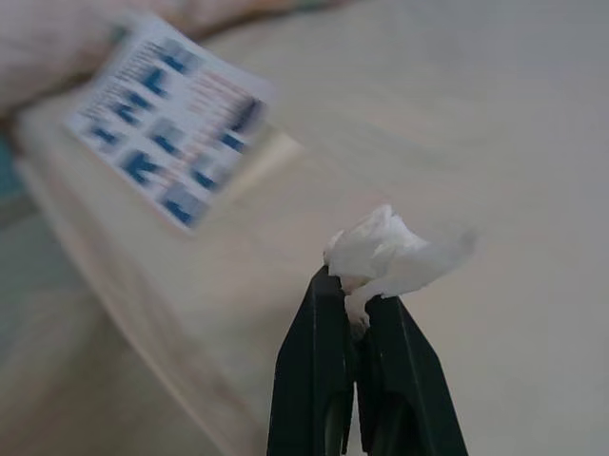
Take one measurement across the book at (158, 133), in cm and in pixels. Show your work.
True size ≈ 15.4 cm
Opposite edges: (126, 179), (214, 56)
Size in the image = √((214 − 126)² + (179 − 56)²) = 151 px
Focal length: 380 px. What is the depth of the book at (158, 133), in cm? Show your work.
Distance from the camera = focal length × true size / size in the image = 380 × 15.4 / 151 = 38.8 cm
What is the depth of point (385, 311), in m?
0.077
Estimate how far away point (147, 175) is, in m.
0.361
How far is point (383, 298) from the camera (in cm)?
8.0
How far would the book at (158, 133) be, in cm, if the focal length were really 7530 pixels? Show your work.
Distance from the camera = focal length × true size / size in the image = 7530 × 15.4 / 151 = 768.0 cm
